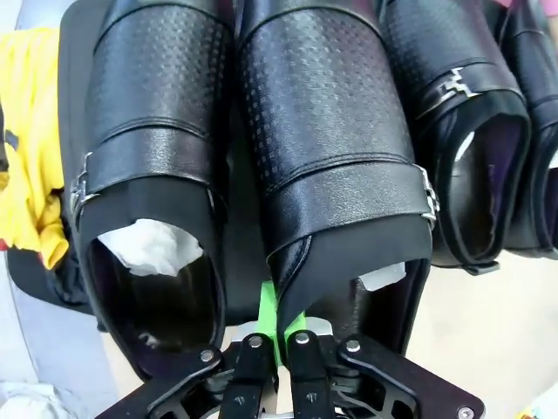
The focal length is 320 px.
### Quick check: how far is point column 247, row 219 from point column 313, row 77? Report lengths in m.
0.124

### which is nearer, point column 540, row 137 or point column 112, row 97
point column 112, row 97

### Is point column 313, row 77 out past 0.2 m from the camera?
No.

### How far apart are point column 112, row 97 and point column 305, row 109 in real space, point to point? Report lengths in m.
0.089

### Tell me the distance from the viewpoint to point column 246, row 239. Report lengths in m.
0.227

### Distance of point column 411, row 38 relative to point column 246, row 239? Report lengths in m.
0.187

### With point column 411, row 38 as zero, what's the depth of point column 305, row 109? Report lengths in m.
-0.064

